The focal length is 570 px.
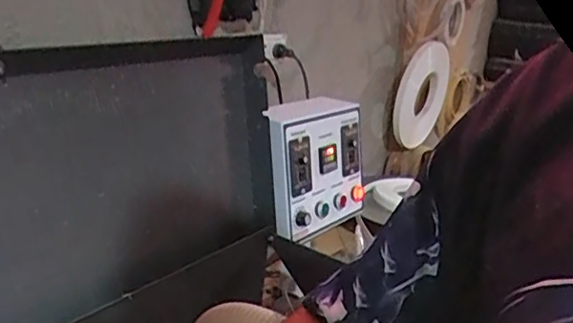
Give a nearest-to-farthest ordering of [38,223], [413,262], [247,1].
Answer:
[413,262]
[38,223]
[247,1]

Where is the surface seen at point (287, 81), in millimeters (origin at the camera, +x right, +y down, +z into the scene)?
(3, -176, 1266)

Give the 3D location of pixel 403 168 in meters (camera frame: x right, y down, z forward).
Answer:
(0.385, 0.024, 1.886)

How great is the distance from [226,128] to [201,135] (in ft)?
0.164

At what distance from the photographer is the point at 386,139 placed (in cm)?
192.6

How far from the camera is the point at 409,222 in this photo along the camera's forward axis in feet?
1.161

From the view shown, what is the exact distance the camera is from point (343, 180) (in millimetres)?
1092

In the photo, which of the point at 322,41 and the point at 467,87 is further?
the point at 467,87

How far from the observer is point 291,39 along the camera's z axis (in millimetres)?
1287

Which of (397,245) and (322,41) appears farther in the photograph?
(322,41)

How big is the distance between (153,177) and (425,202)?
61.9cm

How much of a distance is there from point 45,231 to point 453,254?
0.643m

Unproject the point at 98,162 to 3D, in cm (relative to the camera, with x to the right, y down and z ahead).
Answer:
(-25.9, 0.2, 79.3)

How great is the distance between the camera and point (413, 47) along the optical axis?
6.211 ft

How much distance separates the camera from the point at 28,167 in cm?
70.4

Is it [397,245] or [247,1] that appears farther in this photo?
[247,1]

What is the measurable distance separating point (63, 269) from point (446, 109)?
1.525 m

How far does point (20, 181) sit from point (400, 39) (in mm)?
1380

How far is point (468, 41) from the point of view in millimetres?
2249

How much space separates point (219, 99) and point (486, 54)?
1.853 meters

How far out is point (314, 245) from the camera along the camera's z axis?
107.2 cm

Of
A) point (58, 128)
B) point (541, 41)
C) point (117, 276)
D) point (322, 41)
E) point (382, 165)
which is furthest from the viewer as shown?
point (541, 41)

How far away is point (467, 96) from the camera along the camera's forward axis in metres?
2.157
